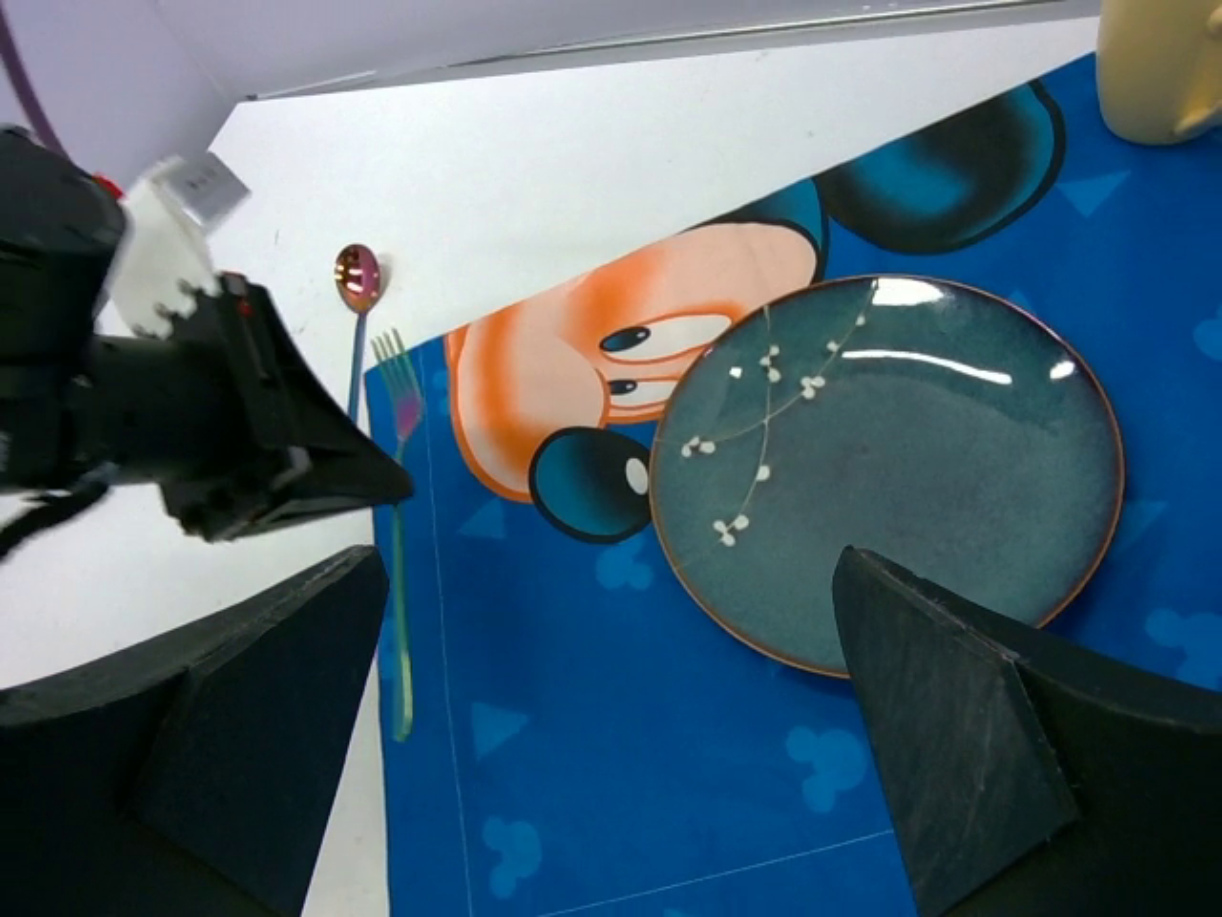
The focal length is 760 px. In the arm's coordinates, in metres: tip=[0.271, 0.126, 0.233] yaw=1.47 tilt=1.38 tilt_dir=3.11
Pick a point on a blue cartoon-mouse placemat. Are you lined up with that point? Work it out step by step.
Blue cartoon-mouse placemat: at (604, 759)
Going straight down, the gripper lands at: (787, 736)
Offset right in the image ≈ -0.088 m
Offset up in the image ≈ -0.006 m
Image right, in the arm's axes = (cos(yaw), sin(yaw)) = (cos(1.47), sin(1.47)) = (0.101, 0.995)
Image up, in the arm's axes = (-sin(yaw), cos(yaw)) = (-0.995, 0.101)
Move = offset right · image right + offset up · image up = -0.088 · (0.101, 0.995) + (-0.006) · (-0.995, 0.101) = (-0.003, -0.088) m
New position = tip + move = (0.271, 0.126) + (-0.003, -0.088) = (0.268, 0.038) m
Distance to move = √((-0.003)² + (-0.088)²) = 0.088 m
Lined up (within 0.02 m)? 0.088 ≥ 0.02, so no
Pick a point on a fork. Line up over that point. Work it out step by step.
Fork: at (388, 344)
Going straight down, the gripper lands at: (787, 736)
Offset right in the image ≈ -0.260 m
Offset up in the image ≈ 0.288 m
Image right, in the arm's axes = (cos(yaw), sin(yaw)) = (cos(1.47), sin(1.47)) = (0.101, 0.995)
Image up, in the arm's axes = (-sin(yaw), cos(yaw)) = (-0.995, 0.101)
Move = offset right · image right + offset up · image up = -0.260 · (0.101, 0.995) + 0.288 · (-0.995, 0.101) = (-0.313, -0.230) m
New position = tip + move = (0.271, 0.126) + (-0.313, -0.230) = (-0.042, -0.104) m
Distance to move = √((-0.313)² + (-0.230)²) = 0.388 m
Lined up before moving (within 0.02 m)? 0.388 ≥ 0.02, so no
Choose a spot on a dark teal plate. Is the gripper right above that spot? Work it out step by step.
Dark teal plate: at (902, 419)
Going straight down, the gripper lands at: (787, 736)
Offset right in the image ≈ 0.075 m
Offset up in the image ≈ 0.147 m
Image right, in the arm's axes = (cos(yaw), sin(yaw)) = (cos(1.47), sin(1.47)) = (0.101, 0.995)
Image up, in the arm's axes = (-sin(yaw), cos(yaw)) = (-0.995, 0.101)
Move = offset right · image right + offset up · image up = 0.075 · (0.101, 0.995) + 0.147 · (-0.995, 0.101) = (-0.139, 0.089) m
New position = tip + move = (0.271, 0.126) + (-0.139, 0.089) = (0.132, 0.215) m
Distance to move = √((-0.139)² + 0.089²) = 0.165 m
Lined up (within 0.02 m)? 0.165 ≥ 0.02, so no
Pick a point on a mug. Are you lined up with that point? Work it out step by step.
Mug: at (1159, 46)
Going straight down, the gripper lands at: (787, 736)
Offset right in the image ≈ 0.221 m
Offset up in the image ≈ 0.293 m
Image right, in the arm's axes = (cos(yaw), sin(yaw)) = (cos(1.47), sin(1.47)) = (0.101, 0.995)
Image up, in the arm's axes = (-sin(yaw), cos(yaw)) = (-0.995, 0.101)
Move = offset right · image right + offset up · image up = 0.221 · (0.101, 0.995) + 0.293 · (-0.995, 0.101) = (-0.269, 0.249) m
New position = tip + move = (0.271, 0.126) + (-0.269, 0.249) = (0.002, 0.375) m
Distance to move = √((-0.269)² + 0.249²) = 0.367 m
Lined up (within 0.02 m)? 0.367 ≥ 0.02, so no
